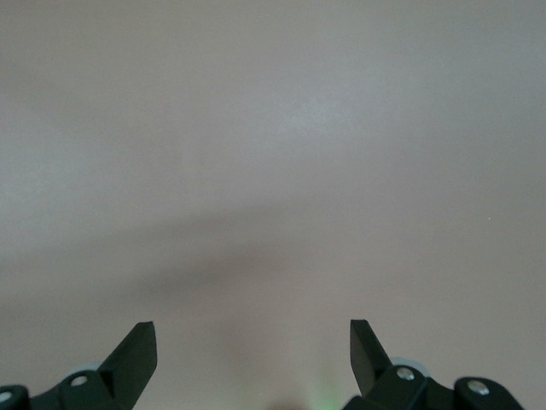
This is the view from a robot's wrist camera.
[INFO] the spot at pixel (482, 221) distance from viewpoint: 64.6 centimetres
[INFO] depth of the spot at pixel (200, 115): 62.9 centimetres
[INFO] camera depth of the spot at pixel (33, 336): 67.6 centimetres
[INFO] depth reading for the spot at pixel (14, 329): 67.3 centimetres
